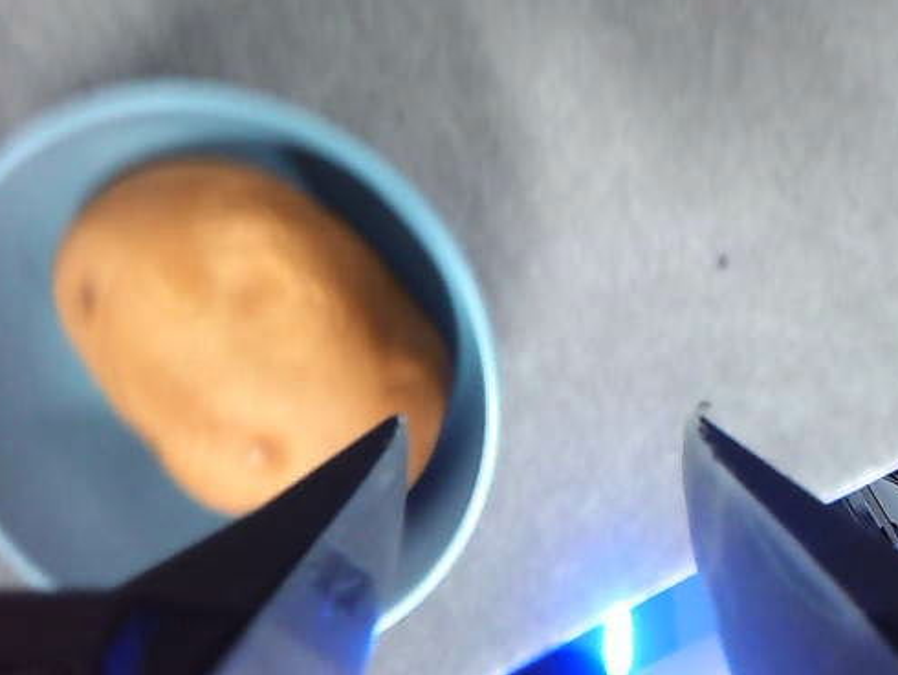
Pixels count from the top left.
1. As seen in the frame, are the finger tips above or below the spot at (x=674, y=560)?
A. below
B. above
B.
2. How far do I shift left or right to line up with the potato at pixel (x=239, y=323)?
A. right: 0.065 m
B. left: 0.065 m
B.
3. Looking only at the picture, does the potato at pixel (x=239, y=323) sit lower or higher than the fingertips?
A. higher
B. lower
A.
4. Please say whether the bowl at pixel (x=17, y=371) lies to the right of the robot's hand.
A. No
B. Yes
A.
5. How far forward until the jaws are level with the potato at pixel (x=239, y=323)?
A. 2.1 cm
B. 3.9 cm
B.
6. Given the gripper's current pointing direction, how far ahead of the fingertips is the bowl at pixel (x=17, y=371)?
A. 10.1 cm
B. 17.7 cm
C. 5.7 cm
C.
